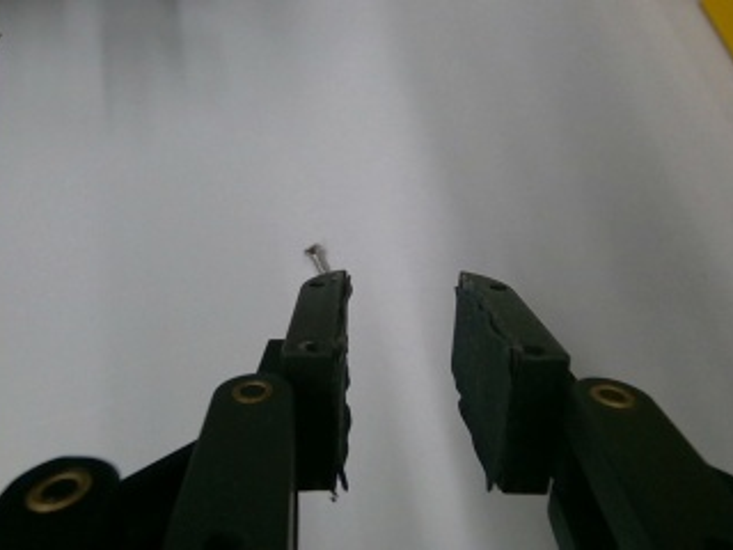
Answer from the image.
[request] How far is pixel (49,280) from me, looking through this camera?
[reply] Approximately 19.9 cm.
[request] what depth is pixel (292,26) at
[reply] Approximately 22.7 cm.
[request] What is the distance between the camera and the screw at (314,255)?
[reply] Approximately 18.6 cm.
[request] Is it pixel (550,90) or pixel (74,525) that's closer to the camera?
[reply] Pixel (74,525).
